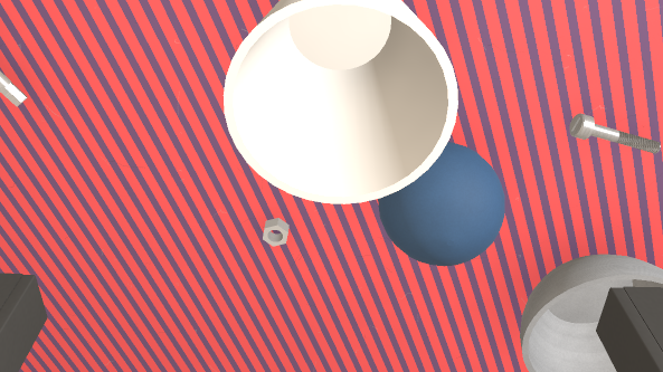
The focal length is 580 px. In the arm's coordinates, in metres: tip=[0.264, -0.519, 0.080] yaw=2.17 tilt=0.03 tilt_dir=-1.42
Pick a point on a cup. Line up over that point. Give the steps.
Cup: at (340, 91)
Going straight down, the gripper lands at: (331, 16)
Error right in the image ~ 0.005 m
Error up in the image ~ -0.028 m
Image right, in the arm's axes = (cos(yaw), sin(yaw)) = (cos(2.17), sin(2.17)) = (-0.564, 0.826)
Image up, in the arm's axes = (-sin(yaw), cos(yaw)) = (-0.826, -0.564)
Move = error right * image right + error up * image up = 0.005 * (-0.564, 0.826) + (-0.028) * (-0.826, -0.564) = (0.020, 0.020) m
New position = tip + move = (0.264, -0.519) + (0.020, 0.020) = (0.284, -0.499) m
Distance to move = sqrt(0.020**2 + 0.020**2) = 0.028 m
Already lined up (within 0.02 m)? 0.028 >= 0.02, so no
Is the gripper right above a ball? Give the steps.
Ball: at (446, 209)
Going straight down, the gripper lands at: (331, 16)
Error right in the image ~ 0.050 m
Error up in the image ~ -0.065 m
Image right, in the arm's axes = (cos(yaw), sin(yaw)) = (cos(2.17), sin(2.17)) = (-0.564, 0.826)
Image up, in the arm's axes = (-sin(yaw), cos(yaw)) = (-0.826, -0.564)
Move = error right * image right + error up * image up = 0.050 * (-0.564, 0.826) + (-0.065) * (-0.826, -0.564) = (0.025, 0.078) m
New position = tip + move = (0.264, -0.519) + (0.025, 0.078) = (0.289, -0.441) m
Distance to move = sqrt(0.025**2 + 0.078**2) = 0.082 m
Lined up (within 0.02 m)? 0.082 >= 0.02, so no
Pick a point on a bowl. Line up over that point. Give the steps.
Bowl: at (576, 317)
Going straight down, the gripper lands at: (331, 16)
Error right in the image ~ 0.142 m
Error up in the image ~ -0.173 m
Image right, in the arm's axes = (cos(yaw), sin(yaw)) = (cos(2.17), sin(2.17)) = (-0.564, 0.826)
Image up, in the arm's axes = (-sin(yaw), cos(yaw)) = (-0.826, -0.564)
Move = error right * image right + error up * image up = 0.142 * (-0.564, 0.826) + (-0.173) * (-0.826, -0.564) = (0.063, 0.215) m
New position = tip + move = (0.264, -0.519) + (0.063, 0.215) = (0.327, -0.304) m
Distance to move = sqrt(0.063**2 + 0.215**2) = 0.224 m
Already lined up (within 0.02 m)? 0.224 >= 0.02, so no
